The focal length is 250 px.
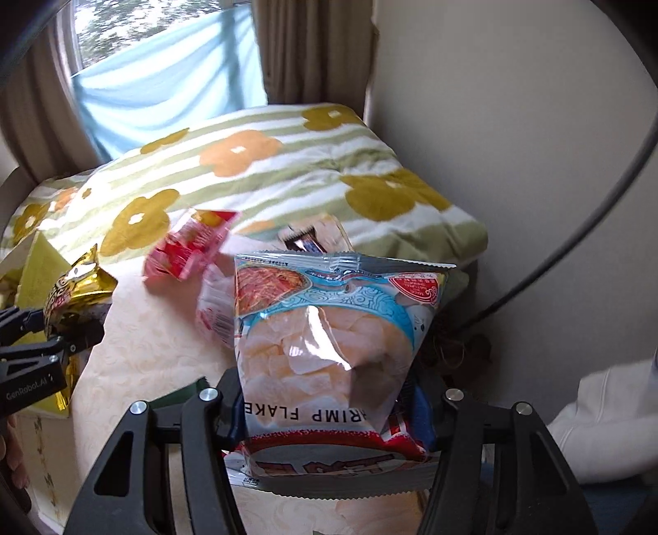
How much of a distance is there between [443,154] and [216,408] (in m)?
0.86

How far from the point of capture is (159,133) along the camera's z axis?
0.96m

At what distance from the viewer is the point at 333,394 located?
0.07 m

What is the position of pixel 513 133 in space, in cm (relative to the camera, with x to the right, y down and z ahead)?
(43.4, -34.5, 39.8)

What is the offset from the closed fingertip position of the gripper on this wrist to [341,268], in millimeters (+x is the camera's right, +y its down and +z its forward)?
(3, -41, -31)

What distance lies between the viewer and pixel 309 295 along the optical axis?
8.7 centimetres

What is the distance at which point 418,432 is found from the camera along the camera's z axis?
0.07 m

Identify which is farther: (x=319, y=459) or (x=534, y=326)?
(x=534, y=326)

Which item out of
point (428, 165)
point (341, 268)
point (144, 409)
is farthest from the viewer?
point (428, 165)

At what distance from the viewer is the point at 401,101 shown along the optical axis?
802mm

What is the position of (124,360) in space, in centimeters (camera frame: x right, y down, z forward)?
(-23.4, 9.1, 20.6)

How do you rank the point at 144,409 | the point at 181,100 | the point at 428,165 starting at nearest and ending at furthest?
the point at 144,409 → the point at 428,165 → the point at 181,100

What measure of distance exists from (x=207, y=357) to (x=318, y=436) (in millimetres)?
194

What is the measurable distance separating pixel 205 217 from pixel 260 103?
1.18m

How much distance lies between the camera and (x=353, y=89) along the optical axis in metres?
1.01

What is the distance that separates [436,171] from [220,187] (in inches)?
26.82

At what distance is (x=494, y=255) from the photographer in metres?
0.56

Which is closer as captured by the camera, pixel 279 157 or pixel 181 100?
pixel 279 157

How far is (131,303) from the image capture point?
243 mm

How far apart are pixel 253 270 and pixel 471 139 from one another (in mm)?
729

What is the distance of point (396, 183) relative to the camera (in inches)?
21.55

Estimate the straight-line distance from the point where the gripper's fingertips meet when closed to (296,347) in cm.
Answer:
5.6

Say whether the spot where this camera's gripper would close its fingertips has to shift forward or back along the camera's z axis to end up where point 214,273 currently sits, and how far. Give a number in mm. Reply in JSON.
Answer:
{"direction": "forward", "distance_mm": 83}

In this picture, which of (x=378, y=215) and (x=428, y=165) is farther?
(x=428, y=165)

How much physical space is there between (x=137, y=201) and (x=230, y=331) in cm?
71.1

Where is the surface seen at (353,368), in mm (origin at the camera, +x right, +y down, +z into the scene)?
(7, 26, 70)

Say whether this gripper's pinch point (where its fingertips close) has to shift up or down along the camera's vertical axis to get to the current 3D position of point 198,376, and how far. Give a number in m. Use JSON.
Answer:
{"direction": "down", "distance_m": 0.056}
